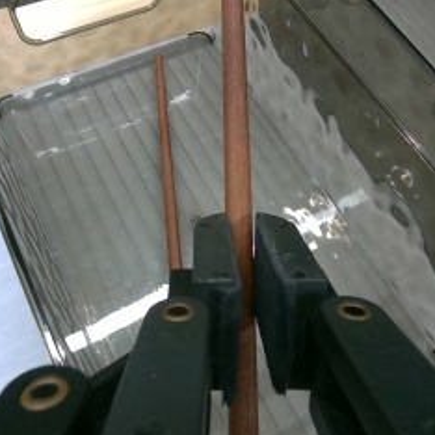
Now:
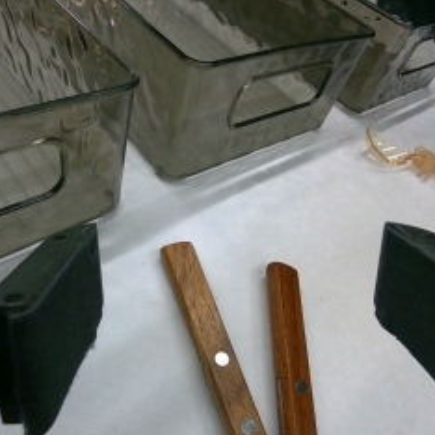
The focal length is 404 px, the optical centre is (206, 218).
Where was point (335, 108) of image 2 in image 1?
out of view
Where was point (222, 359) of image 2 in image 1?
out of view
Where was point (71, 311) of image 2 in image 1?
on the gripper
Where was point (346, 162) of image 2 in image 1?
out of view
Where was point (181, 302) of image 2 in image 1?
out of view
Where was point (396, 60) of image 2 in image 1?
out of view
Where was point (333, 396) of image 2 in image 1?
out of view
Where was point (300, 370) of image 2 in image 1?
out of view
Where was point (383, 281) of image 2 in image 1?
on the gripper
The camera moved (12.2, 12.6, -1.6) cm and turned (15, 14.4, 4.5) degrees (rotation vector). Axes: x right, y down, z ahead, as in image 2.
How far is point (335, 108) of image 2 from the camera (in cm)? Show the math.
Same point in image 1: out of view, so can't triangulate
Depth: about 33.6 cm
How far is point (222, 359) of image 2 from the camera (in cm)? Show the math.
Same point in image 1: out of view, so can't triangulate
Depth: about 16.1 cm
